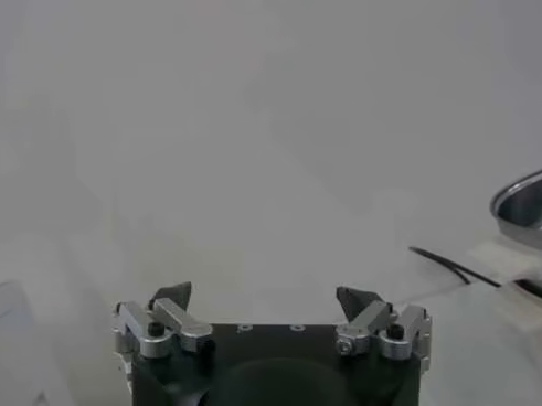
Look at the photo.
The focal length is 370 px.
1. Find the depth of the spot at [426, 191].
Looks like 68.0 cm.
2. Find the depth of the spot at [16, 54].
Looks like 62.3 cm.
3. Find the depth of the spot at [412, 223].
Looks like 68.8 cm.
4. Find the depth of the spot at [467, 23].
Looks like 63.9 cm.
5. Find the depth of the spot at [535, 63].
Looks like 65.2 cm.
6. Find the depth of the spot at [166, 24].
Looks like 62.5 cm.
